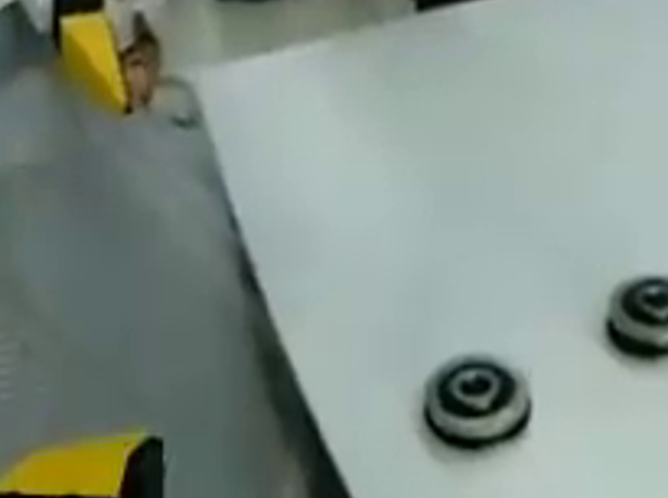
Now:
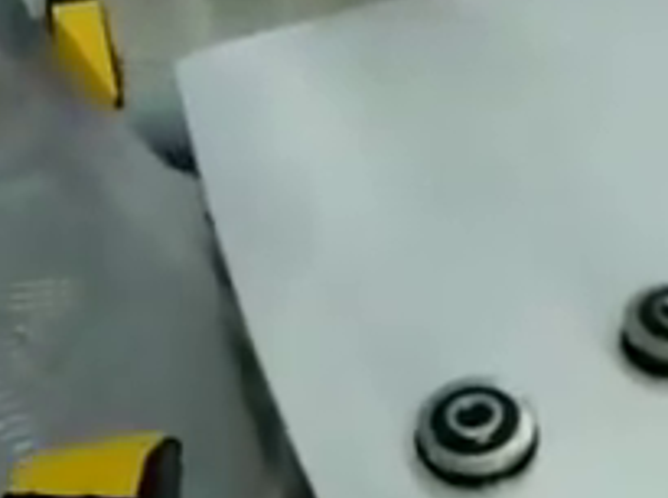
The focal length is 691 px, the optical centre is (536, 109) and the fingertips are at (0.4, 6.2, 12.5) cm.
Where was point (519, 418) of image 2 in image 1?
[515, 390]
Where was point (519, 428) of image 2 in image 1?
[515, 398]
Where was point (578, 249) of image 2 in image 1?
[570, 246]
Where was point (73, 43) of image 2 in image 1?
[81, 54]
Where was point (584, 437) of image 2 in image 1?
[573, 411]
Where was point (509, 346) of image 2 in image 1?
[506, 330]
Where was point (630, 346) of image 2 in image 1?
[614, 330]
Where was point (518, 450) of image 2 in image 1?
[514, 417]
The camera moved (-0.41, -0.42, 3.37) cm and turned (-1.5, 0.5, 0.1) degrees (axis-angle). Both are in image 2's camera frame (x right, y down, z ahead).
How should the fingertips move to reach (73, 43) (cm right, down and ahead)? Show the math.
In image 1: (81, 54)
Lens distortion: too large to triangulate
Depth ≈ 25.2 cm
Right of the camera ≈ -20.2 cm
Down from the camera ≈ -2.9 cm
Offset = (right, down, depth) − fingertips = (-20.2, -2.9, 25.2) − (0.4, 6.2, 12.5) = (-20.6, -9.1, 12.7) cm
Would the fingertips close on that exact spot? no
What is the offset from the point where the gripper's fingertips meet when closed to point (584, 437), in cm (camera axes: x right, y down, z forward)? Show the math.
In image 1: (573, 411)
Lens distortion: too large to triangulate
Depth ≈ 23.3 cm
Right of the camera ≈ 1.8 cm
Down from the camera ≈ 12.0 cm
Offset = (right, down, depth) − fingertips = (1.8, 12.0, 23.3) − (0.4, 6.2, 12.5) = (1.4, 5.8, 10.8) cm
Would the fingertips close on that exact spot? no
